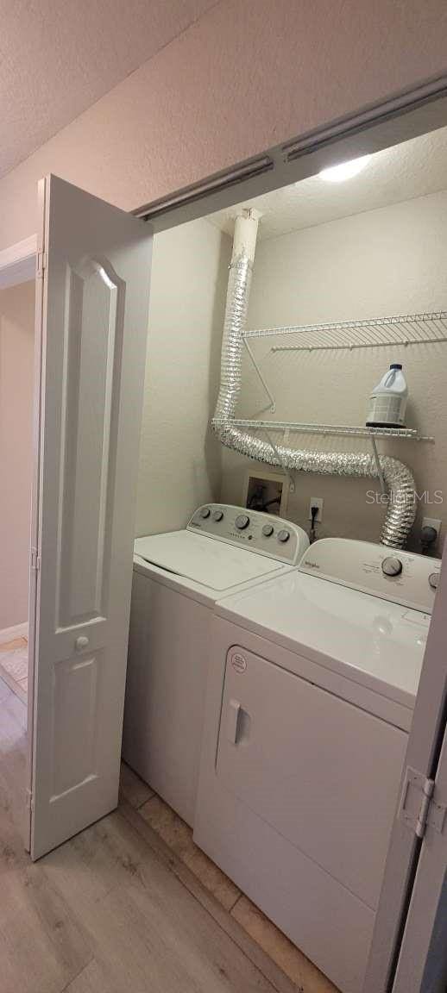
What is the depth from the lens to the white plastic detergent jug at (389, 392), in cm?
164.5
